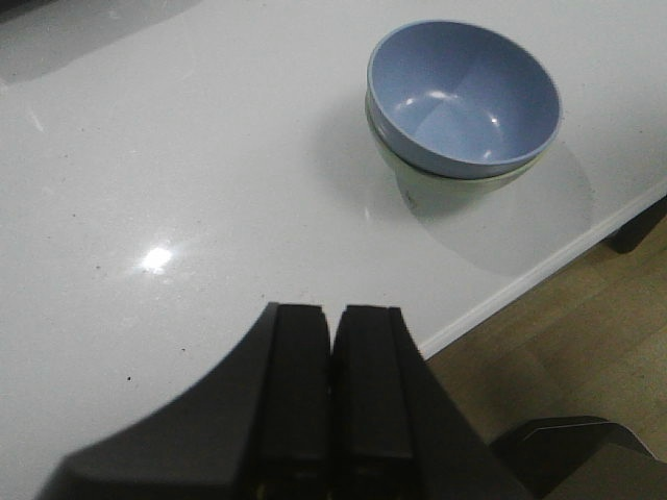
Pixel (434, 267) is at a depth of 14.2 inches.
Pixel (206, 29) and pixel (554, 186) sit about 13.2 inches from each other.
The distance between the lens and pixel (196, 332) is 13.6 inches.
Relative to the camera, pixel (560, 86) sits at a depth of 17.0 inches.
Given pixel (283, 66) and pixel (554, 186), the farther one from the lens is pixel (283, 66).
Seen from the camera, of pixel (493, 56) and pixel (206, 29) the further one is pixel (206, 29).
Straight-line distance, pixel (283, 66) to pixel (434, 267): 8.9 inches.
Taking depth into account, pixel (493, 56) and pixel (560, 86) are 3.2 inches apart.
